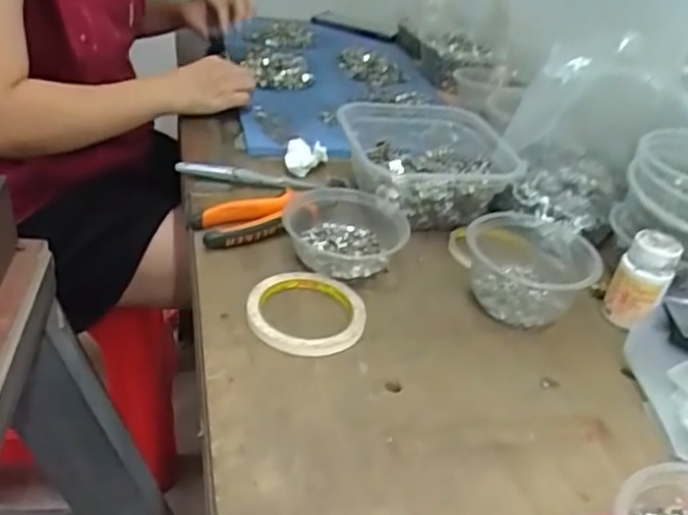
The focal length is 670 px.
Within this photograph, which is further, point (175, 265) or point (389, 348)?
point (175, 265)

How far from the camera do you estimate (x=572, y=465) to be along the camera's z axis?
0.469 metres

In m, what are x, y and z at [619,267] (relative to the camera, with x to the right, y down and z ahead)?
(0.246, 0.009, 0.600)

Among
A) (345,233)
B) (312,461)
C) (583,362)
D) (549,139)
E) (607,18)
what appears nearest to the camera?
(312,461)

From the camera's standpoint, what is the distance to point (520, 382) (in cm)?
53.1

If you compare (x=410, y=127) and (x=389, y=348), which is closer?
(x=389, y=348)

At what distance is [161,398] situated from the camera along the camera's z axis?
118.1 centimetres

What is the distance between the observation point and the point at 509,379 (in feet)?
1.743

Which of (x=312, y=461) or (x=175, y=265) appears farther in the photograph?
(x=175, y=265)

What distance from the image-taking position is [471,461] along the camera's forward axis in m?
0.458

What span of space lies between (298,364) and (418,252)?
0.196m

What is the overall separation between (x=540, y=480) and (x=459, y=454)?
5.5cm

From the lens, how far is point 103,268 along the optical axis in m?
0.984

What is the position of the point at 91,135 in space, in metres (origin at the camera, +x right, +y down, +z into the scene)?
(-0.292, -0.142, 0.778)

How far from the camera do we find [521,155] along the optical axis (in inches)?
28.92

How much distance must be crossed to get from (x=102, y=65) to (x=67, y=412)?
1.445ft

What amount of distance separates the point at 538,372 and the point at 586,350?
60 millimetres

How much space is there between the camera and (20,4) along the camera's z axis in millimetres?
720

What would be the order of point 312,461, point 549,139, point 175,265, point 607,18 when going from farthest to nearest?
point 607,18
point 175,265
point 549,139
point 312,461

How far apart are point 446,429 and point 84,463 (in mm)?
559

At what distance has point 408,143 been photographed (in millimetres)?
809

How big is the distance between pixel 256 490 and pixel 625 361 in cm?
32.8

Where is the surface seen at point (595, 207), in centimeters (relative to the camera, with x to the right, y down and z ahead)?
(26.2, -5.2, 70.0)
